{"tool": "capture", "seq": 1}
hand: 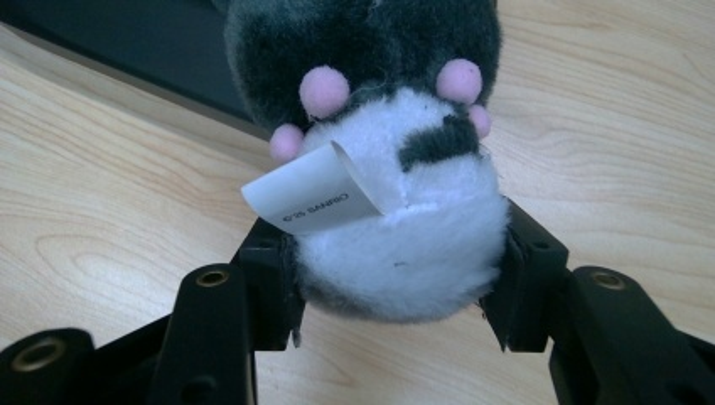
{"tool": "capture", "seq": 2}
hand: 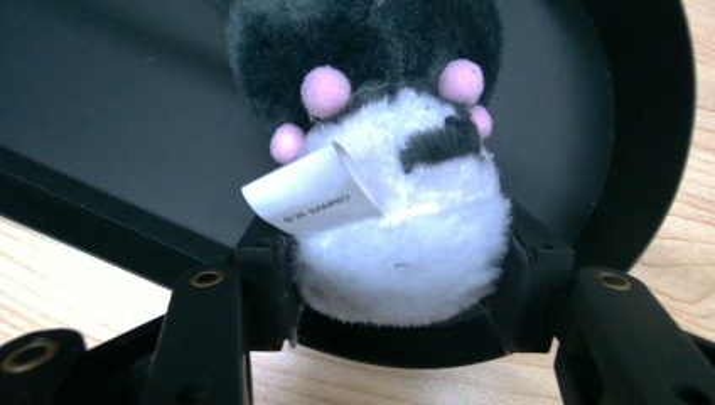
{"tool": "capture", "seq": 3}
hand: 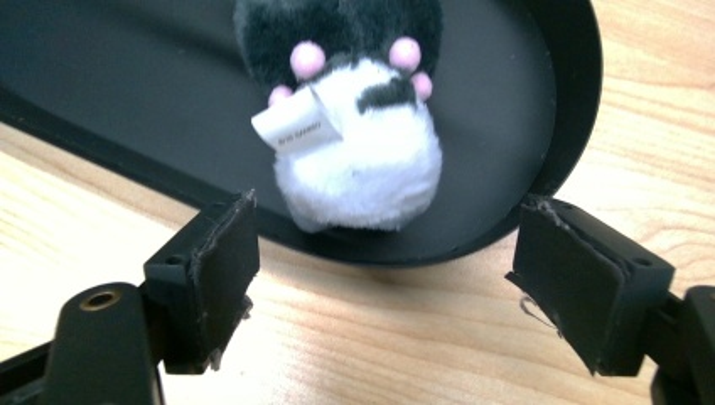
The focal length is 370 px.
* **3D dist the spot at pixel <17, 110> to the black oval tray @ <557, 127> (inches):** 9
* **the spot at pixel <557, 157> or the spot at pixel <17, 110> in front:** spot at pixel <557, 157>
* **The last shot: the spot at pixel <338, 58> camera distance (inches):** 4
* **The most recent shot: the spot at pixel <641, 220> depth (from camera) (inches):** 6
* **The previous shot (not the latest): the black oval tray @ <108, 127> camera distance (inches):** 5
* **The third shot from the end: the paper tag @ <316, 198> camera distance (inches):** 3
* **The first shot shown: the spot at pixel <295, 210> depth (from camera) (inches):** 3
